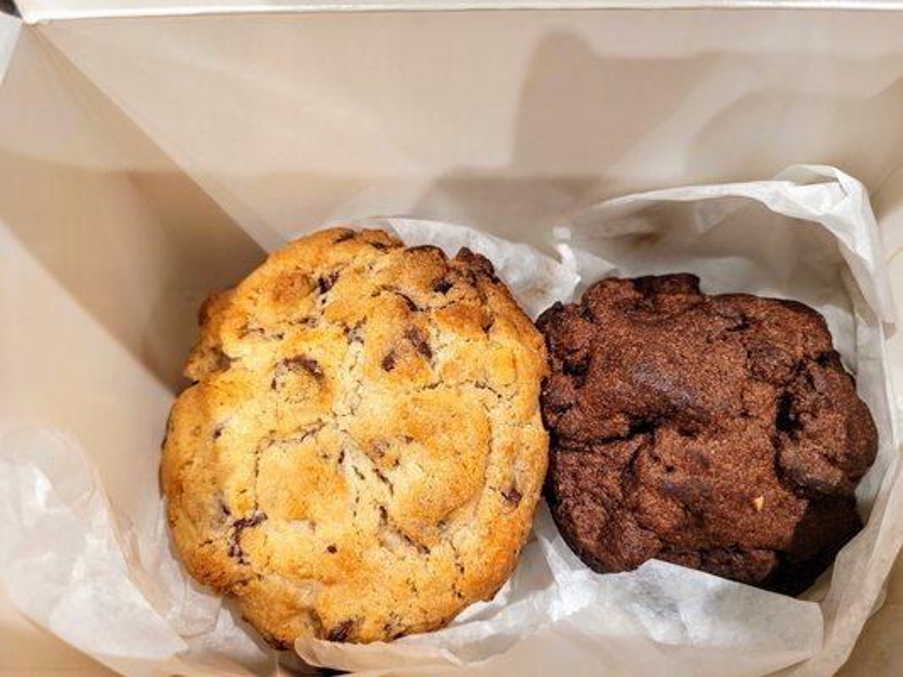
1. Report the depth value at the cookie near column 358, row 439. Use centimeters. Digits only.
33.8
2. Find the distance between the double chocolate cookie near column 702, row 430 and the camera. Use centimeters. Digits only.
34.1
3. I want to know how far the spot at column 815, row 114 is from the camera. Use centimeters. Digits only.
35.6
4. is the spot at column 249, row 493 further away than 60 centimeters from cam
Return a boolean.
false
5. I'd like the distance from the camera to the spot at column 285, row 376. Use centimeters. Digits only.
34.3
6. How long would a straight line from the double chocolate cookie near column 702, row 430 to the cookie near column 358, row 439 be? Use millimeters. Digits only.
82
